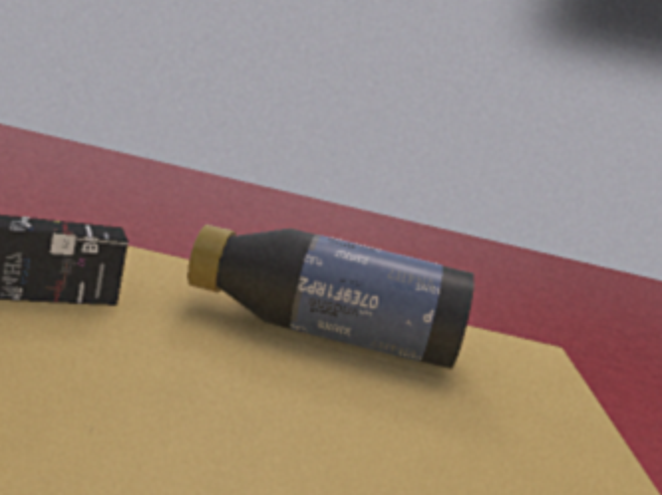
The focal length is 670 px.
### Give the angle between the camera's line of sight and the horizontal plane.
13°

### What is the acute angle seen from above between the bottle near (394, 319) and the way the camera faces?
85°

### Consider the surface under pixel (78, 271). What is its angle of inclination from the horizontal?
90°

